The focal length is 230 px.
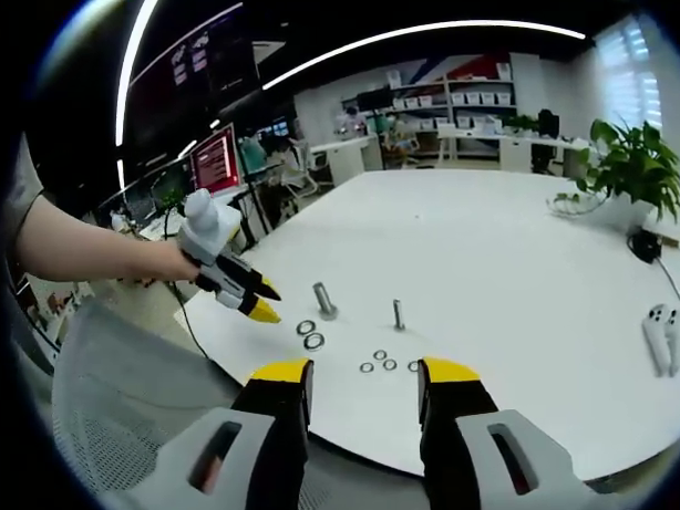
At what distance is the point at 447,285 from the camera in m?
0.385

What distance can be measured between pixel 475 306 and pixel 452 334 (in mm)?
70

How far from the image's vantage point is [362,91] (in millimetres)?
4955

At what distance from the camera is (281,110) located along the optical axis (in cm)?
537.2

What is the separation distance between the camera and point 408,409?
22.5 centimetres

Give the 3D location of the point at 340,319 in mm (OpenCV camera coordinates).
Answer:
(0, 109, 387)

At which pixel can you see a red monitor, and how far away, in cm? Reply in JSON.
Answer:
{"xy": [213, 160], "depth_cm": 76.9}

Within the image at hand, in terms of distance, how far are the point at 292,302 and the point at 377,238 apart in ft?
0.890

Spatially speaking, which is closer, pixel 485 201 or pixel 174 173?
pixel 485 201

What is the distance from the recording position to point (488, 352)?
9.86 inches

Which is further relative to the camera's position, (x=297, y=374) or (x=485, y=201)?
(x=485, y=201)

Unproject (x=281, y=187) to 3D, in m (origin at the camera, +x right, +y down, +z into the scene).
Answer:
(-0.719, -0.826, 2.739)

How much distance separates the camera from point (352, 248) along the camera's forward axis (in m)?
0.582

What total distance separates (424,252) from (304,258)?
299 millimetres

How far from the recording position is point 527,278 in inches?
13.03

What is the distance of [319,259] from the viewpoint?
0.576 metres

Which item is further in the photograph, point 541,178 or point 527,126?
point 527,126

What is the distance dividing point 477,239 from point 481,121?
518.0cm
